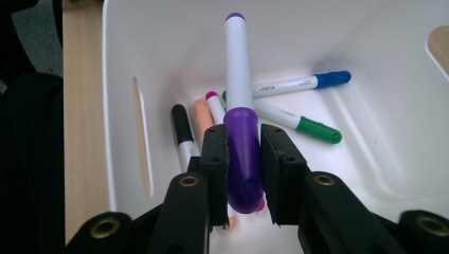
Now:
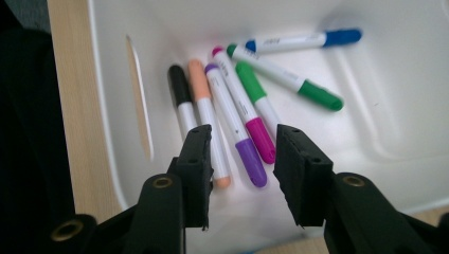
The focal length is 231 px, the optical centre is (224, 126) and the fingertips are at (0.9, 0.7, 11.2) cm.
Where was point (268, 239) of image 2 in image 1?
out of view
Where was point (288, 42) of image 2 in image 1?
[284, 86]
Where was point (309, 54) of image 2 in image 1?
[305, 95]
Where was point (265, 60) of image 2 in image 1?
[262, 102]
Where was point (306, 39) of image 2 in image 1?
[301, 82]
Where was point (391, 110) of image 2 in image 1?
[389, 145]
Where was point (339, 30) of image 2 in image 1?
[329, 72]
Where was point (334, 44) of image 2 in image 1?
[326, 86]
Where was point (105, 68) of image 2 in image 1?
[114, 103]
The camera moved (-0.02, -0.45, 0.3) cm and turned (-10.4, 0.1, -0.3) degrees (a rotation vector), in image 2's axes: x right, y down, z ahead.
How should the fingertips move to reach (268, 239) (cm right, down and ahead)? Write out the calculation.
Match in image 1: out of view, so can't triangulate
Depth ≈ 21.5 cm
Right of the camera = (x - centre x) * depth / focal length = (268 - 224) * 21.5 / 231 = 4.1 cm
Down from the camera = (y - centre y) * depth / focal length = (239 - 126) * 21.5 / 231 = 10.5 cm
Offset = (right, down, depth) - fingertips = (4.1, 10.5, 21.5) - (0.9, 0.7, 11.2) = (3.2, 9.8, 10.3) cm
If I closed now, would that point be between the fingertips? no
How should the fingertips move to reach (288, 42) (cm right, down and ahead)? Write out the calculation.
Match in image 1: (284, 86)
Lens distortion: small
Corrected for the turn = (284, 86) rotated by (10.4, -0.1, 0.3) degrees = (287, 41)
Shift in x = 287 - 288 = -1 px, too small to triangulate
Depth ≈ 25.2 cm
Right of the camera = (x - centre x) * depth / focal length = (288 - 224) * 25.2 / 231 = 7.0 cm
Down from the camera = (y - centre y) * depth / focal length = (42 - 126) * 25.2 / 231 = -9.2 cm
Offset = (right, down, depth) - fingertips = (7.0, -9.2, 25.2) - (0.9, 0.7, 11.2) = (6.1, -9.9, 14.0) cm
If I closed now, would that point be between the fingertips? no
